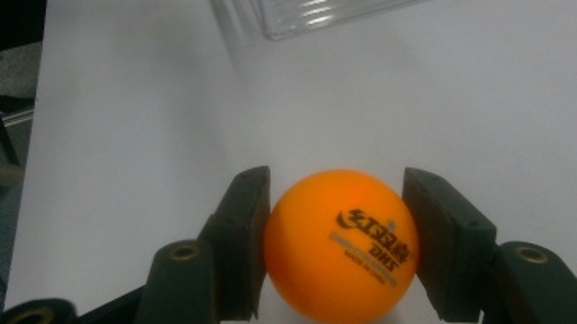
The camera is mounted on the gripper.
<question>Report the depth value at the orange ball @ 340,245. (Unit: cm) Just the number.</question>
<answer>6.3</answer>
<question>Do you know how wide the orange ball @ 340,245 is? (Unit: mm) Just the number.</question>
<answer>31</answer>
